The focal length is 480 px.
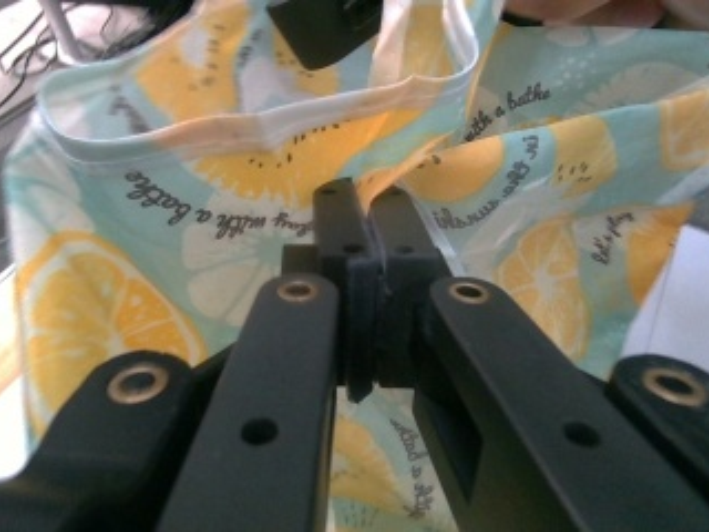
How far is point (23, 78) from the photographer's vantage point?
4.946 feet

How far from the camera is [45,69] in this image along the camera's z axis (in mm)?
1532

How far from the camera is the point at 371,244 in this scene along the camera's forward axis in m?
0.095

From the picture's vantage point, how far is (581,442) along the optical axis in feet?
0.187

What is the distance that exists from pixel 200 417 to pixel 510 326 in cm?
4.7

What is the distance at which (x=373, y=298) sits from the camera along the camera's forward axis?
92 mm

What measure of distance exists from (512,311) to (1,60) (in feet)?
6.718

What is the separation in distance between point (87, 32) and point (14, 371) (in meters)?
1.747

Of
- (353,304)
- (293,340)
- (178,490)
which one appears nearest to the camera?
(178,490)

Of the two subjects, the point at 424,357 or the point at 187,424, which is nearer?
the point at 187,424

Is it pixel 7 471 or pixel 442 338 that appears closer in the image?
pixel 442 338

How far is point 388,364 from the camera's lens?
9.5cm

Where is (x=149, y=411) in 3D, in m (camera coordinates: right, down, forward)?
(-0.024, 0.017, 0.056)

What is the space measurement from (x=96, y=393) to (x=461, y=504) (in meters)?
0.054

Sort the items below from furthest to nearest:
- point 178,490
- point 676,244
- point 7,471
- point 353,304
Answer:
1. point 676,244
2. point 7,471
3. point 353,304
4. point 178,490

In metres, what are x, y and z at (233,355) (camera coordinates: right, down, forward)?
(-0.017, 0.012, 0.065)

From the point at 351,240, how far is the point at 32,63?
1954mm

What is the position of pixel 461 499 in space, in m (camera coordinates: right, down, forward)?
(0.016, 0.034, 0.072)

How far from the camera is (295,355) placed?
0.066 meters

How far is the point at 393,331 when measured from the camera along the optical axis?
0.309ft

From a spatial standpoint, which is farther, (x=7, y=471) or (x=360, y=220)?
(x=7, y=471)

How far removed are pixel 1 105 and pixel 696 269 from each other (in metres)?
1.802

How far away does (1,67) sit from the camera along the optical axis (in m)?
1.533
